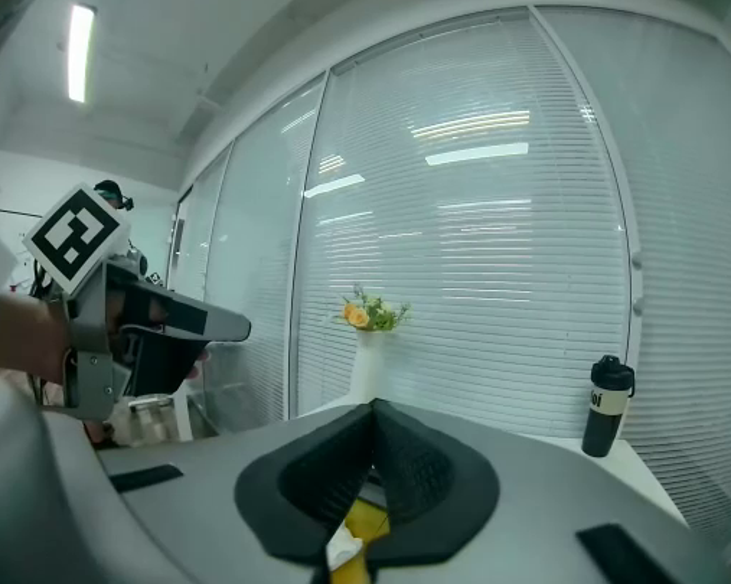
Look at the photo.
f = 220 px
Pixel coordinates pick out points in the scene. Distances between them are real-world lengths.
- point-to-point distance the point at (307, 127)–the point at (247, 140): 0.816 metres
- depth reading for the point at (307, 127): 0.969 metres
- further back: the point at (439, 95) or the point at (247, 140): the point at (247, 140)
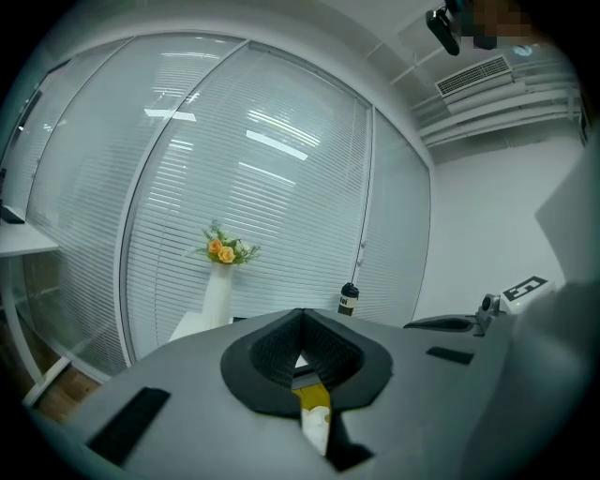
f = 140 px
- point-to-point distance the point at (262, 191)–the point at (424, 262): 1.584 metres
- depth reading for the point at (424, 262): 1.156 metres
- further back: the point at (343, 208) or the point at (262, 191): the point at (343, 208)
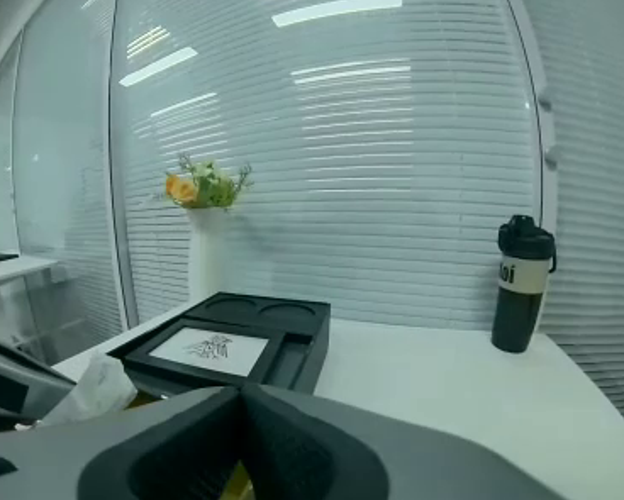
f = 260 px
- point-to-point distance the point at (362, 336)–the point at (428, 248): 0.208 metres
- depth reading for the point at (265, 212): 0.556 metres
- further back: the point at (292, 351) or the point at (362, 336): the point at (362, 336)
